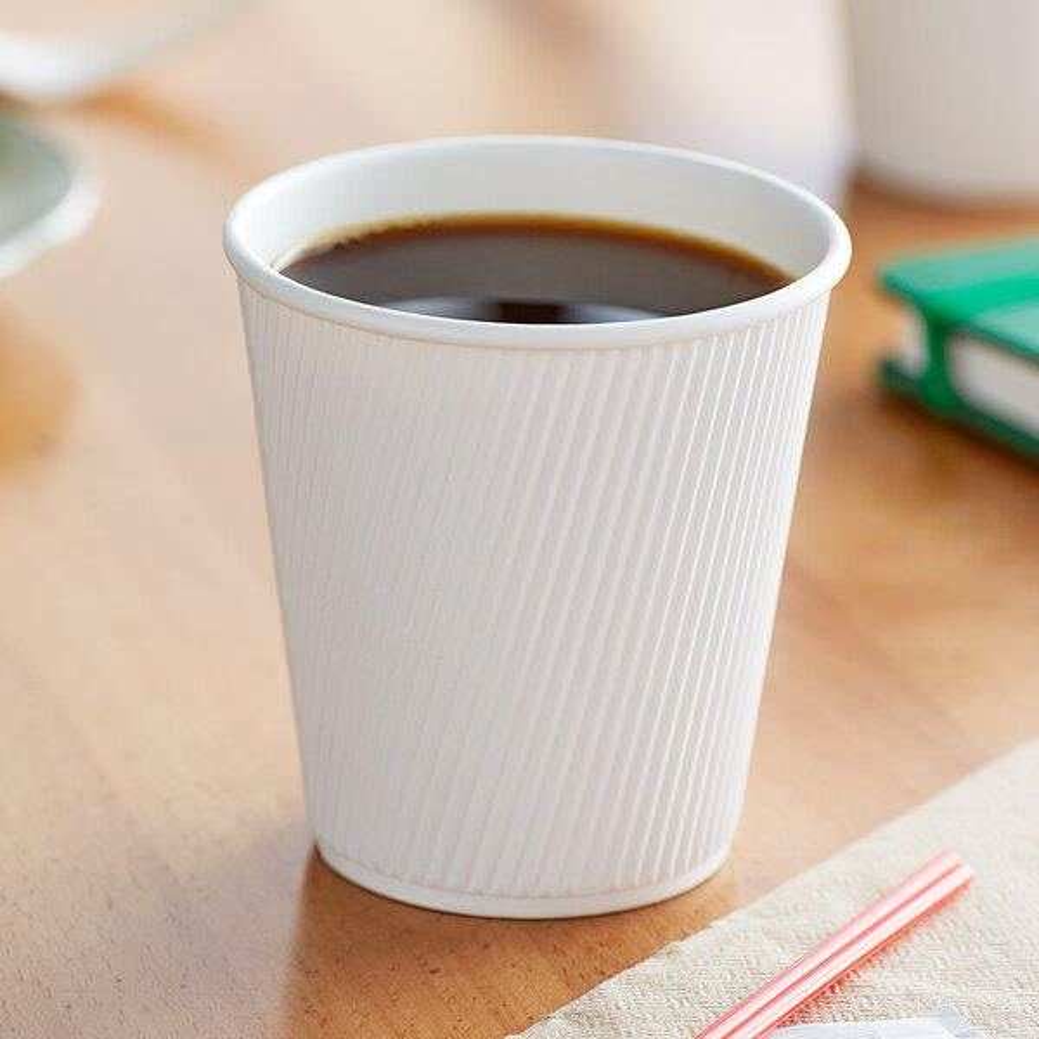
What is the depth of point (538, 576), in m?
0.56
